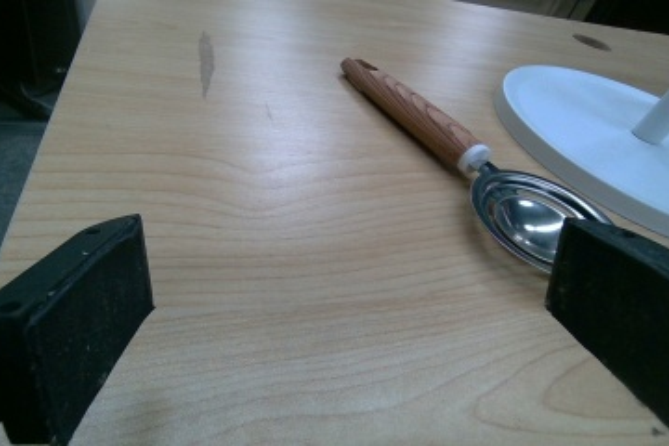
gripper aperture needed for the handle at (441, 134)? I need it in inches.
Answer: 0.8 in.
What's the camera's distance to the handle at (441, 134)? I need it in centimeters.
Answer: 21.6 cm.
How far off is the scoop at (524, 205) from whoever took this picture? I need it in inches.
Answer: 7.5 in.
